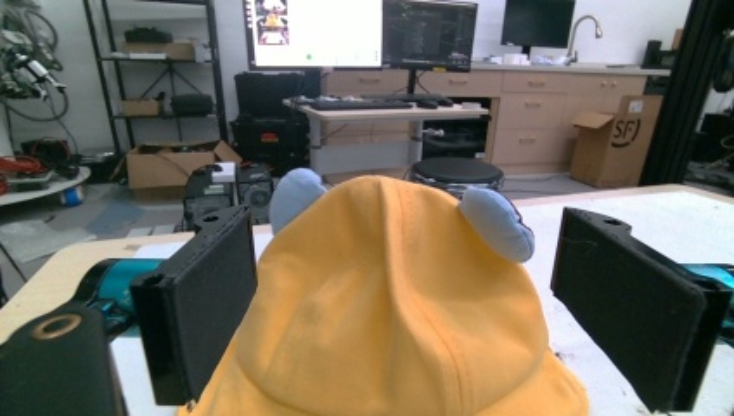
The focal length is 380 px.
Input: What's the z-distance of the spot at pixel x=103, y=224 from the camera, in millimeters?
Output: 1878 millimeters, roughly.
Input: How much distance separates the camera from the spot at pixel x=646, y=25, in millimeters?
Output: It's roughly 3316 millimeters from the lens.
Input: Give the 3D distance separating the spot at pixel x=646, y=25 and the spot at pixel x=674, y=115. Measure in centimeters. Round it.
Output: 292 centimeters or so.
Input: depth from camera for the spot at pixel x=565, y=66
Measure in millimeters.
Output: Roughly 2855 millimeters from the viewpoint.
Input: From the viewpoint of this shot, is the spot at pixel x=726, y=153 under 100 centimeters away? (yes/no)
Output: No
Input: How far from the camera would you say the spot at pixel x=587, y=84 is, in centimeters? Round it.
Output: 291 centimeters or so.
